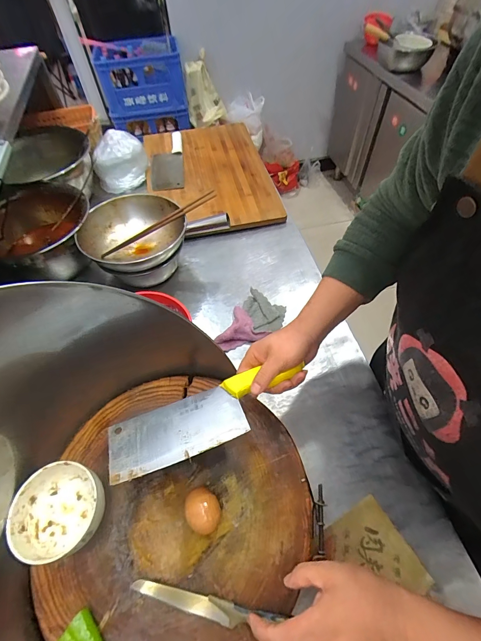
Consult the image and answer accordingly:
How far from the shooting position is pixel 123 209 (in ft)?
2.435

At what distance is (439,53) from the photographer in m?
1.445

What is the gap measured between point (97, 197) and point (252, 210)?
501 millimetres

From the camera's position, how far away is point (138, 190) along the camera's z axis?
3.259ft

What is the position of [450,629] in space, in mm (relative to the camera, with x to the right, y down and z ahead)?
(186, 273, 279)

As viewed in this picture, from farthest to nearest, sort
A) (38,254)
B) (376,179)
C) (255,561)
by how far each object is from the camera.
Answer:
(376,179)
(38,254)
(255,561)

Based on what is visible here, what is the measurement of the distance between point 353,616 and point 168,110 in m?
1.958

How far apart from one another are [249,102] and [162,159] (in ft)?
4.198

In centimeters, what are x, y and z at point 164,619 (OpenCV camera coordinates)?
(-8.7, 34.3, 36.2)

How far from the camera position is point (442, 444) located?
11.13 inches

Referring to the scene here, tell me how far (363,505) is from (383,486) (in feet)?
0.144

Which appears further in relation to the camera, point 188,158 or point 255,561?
point 188,158

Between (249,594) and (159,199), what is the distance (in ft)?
2.431

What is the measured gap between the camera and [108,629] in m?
0.357

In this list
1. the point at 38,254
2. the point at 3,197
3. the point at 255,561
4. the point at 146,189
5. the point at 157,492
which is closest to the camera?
the point at 255,561

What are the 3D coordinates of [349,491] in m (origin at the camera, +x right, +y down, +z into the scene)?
(0.173, 0.272, 0.500)

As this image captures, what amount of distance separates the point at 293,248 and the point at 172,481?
0.595m

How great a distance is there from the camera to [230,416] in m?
0.404

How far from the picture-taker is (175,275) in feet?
2.501

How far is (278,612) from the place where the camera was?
35.6 centimetres

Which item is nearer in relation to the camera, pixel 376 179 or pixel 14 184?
pixel 14 184

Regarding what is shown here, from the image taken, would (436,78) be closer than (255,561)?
No

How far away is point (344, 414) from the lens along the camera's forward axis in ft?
1.885
